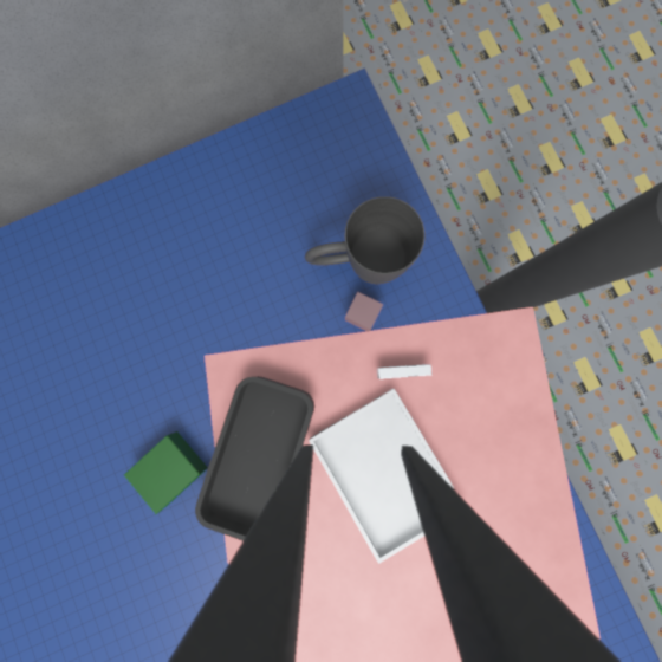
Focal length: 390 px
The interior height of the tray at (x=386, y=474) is 1.0 cm.
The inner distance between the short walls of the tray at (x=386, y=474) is 13.1 cm.
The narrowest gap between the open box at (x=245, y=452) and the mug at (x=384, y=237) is 12.6 cm.
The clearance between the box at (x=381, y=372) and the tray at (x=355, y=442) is 1.2 cm.
